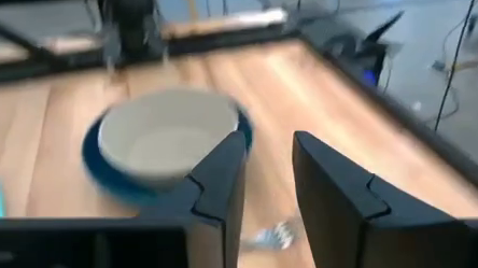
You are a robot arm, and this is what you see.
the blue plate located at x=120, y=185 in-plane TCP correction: 0.150 m to the left, 0.189 m down.
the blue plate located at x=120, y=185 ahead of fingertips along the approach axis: 0.235 m.
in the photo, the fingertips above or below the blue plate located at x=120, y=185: Above.
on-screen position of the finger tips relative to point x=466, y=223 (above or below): Above.
